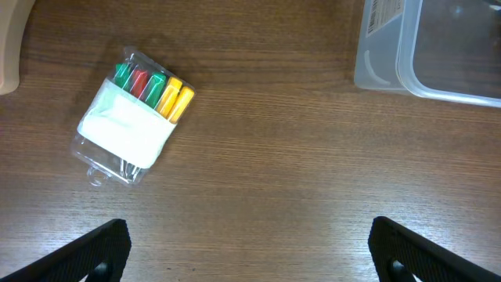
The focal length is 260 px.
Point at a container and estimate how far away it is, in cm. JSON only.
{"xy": [143, 98], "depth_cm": 22.0}
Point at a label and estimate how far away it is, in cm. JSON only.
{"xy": [381, 12], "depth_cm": 20.1}
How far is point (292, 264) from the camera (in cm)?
26.9
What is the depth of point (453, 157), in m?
0.255
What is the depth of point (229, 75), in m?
0.241
